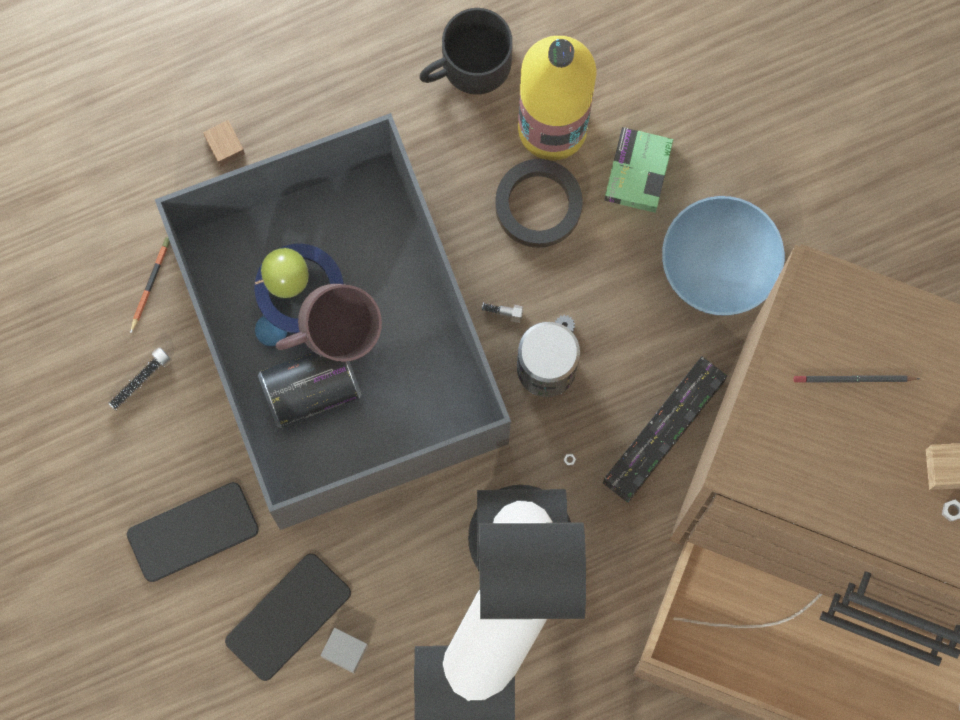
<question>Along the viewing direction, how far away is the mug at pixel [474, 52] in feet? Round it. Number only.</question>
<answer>11</answer>
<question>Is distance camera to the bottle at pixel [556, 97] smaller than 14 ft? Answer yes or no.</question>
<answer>Yes.</answer>
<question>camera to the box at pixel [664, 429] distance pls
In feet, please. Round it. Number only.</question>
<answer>10</answer>
